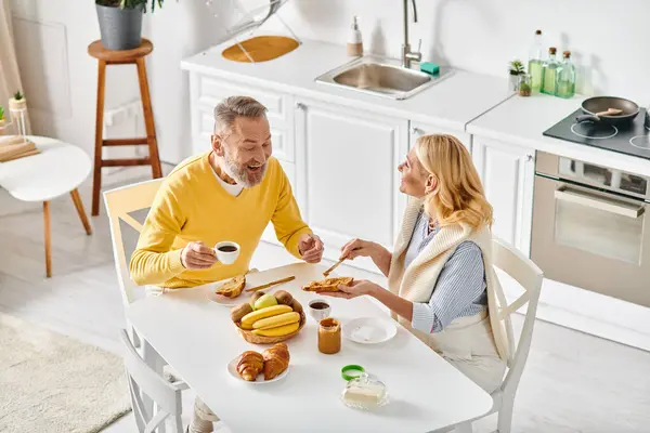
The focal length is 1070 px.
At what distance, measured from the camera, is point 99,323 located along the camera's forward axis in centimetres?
438

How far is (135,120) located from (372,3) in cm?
164

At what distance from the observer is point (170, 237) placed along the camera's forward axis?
3.21 m

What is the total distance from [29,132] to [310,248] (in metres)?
3.16

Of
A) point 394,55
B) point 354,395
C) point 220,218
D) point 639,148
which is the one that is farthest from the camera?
point 394,55

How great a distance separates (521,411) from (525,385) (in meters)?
0.17

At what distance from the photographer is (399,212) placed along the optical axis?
4559 millimetres

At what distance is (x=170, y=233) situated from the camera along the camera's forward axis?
3.22 metres

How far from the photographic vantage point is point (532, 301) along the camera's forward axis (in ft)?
9.82

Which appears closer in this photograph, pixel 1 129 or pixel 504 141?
pixel 504 141

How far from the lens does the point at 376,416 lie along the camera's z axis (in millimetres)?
2531

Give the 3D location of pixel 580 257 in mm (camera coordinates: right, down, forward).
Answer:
(980, 156, 4117)

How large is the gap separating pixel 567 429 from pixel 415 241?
991 mm

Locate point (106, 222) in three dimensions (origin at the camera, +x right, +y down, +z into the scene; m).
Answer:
(-1.08, 0.03, 5.28)

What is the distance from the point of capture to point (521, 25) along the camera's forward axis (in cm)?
449

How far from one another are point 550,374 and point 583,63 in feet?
4.28

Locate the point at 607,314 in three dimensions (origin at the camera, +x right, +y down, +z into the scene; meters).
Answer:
(1.09, 0.38, 4.16)

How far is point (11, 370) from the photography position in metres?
4.06

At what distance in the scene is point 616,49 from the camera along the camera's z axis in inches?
169

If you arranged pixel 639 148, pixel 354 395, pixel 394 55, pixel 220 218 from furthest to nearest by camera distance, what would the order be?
pixel 394 55 → pixel 639 148 → pixel 220 218 → pixel 354 395

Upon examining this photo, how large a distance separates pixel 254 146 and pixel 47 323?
1670 millimetres

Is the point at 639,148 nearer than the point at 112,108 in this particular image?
Yes

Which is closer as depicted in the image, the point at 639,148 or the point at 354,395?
the point at 354,395
